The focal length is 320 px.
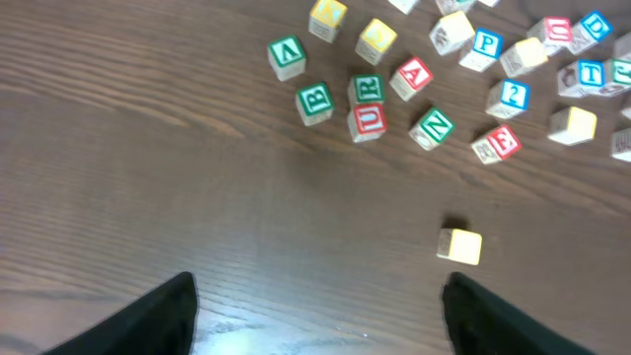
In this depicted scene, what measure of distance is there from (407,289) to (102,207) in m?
0.32

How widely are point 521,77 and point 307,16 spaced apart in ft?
0.88

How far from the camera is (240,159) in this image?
1.105ft

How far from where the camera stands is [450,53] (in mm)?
379

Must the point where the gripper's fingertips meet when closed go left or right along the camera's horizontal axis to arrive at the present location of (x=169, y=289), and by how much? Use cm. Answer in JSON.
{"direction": "left", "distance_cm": 3.7}

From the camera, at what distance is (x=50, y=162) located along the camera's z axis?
12.52 inches

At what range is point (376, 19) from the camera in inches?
13.49

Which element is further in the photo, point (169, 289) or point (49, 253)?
point (49, 253)

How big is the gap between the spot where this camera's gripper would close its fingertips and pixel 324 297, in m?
0.24

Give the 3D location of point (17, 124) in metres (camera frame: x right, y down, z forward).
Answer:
(-0.304, -0.054, 0.321)

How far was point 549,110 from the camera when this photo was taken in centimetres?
38.1

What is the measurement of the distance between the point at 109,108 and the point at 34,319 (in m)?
0.21

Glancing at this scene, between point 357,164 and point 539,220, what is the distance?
21.7cm

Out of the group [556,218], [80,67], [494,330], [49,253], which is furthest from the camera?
[556,218]

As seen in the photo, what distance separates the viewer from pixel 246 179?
1.097ft

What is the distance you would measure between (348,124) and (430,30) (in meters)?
0.16

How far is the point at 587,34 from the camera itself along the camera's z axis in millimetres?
369

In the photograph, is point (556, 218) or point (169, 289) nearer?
point (169, 289)

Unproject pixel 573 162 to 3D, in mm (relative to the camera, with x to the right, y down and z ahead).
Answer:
(300, -19, 373)

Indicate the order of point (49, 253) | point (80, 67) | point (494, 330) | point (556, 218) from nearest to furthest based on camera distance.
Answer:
point (494, 330), point (49, 253), point (80, 67), point (556, 218)

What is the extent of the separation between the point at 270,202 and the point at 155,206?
0.12 m

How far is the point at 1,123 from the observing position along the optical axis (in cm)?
31.9

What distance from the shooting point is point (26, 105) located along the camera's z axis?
324 millimetres

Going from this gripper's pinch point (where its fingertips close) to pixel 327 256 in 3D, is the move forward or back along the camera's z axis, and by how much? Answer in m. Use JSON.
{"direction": "forward", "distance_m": 0.235}

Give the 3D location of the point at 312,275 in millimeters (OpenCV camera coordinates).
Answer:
(-6, 99, 326)

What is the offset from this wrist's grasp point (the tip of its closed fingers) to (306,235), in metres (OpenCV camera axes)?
(-0.012, 0.025, 0.236)

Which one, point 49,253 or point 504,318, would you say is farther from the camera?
point 49,253
